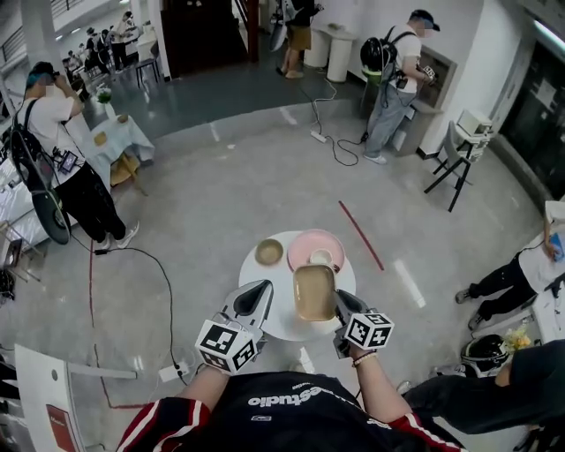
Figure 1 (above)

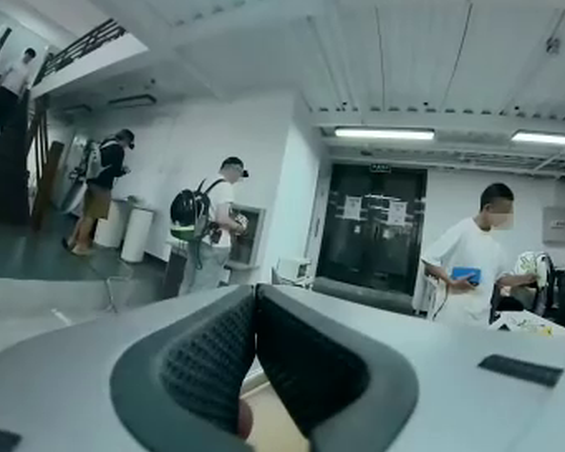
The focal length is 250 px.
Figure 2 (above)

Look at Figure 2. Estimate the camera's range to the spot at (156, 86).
3.35 meters
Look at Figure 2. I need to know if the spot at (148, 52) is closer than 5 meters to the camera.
Yep
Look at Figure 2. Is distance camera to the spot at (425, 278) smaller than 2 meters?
Nope
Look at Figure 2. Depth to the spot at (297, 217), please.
3.60 meters
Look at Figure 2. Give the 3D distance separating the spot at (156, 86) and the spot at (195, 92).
0.71 meters
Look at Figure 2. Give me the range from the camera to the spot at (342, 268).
5.34 meters
